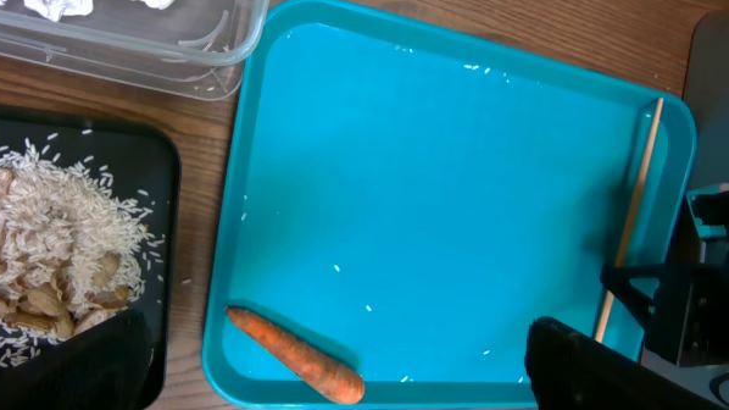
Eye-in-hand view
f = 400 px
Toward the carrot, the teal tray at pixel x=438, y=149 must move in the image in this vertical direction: down.
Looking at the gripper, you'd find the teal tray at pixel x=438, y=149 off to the right in this shot.
